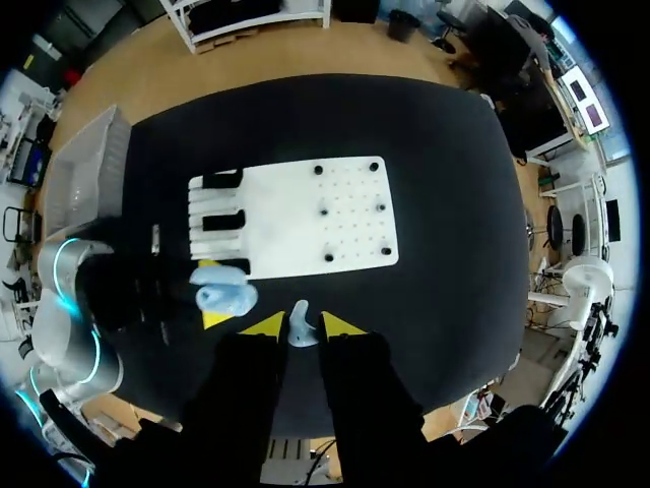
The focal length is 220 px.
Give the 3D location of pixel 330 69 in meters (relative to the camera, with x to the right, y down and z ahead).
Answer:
(0.126, -1.116, 1.107)

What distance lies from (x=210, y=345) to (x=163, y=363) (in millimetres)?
134

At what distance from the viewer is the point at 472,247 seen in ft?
0.963

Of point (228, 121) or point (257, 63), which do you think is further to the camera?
point (257, 63)

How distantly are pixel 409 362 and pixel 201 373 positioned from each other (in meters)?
0.351

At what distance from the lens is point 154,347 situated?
0.912ft

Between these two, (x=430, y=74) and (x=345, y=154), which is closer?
(x=345, y=154)

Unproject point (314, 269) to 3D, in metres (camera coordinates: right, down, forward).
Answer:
(0.004, 0.043, 0.285)

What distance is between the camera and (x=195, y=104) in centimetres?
30.4

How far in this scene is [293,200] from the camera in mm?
289

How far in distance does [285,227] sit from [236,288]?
0.140 meters

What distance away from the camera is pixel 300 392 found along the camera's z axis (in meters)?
0.282

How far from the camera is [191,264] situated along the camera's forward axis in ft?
0.942

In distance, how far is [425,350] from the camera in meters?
0.285

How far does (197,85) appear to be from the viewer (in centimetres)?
109.0

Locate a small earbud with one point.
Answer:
(302, 318)

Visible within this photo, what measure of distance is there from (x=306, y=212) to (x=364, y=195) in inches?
3.33
